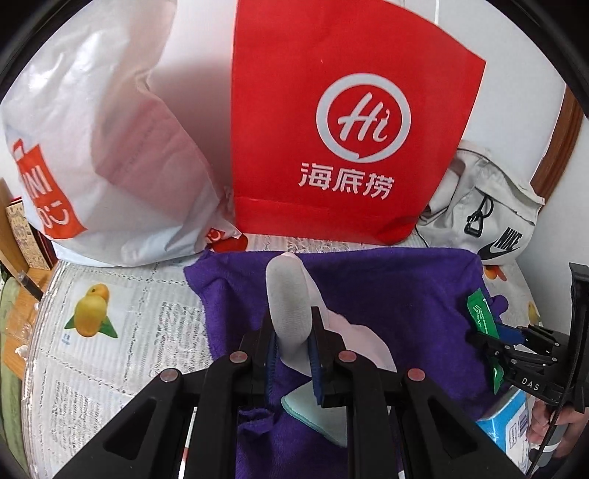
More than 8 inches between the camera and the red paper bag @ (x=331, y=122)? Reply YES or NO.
NO
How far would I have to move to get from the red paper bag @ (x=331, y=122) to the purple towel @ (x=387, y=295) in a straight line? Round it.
7 inches
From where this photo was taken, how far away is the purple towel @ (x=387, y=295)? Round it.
9 inches
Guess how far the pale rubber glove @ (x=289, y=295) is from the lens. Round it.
3 inches
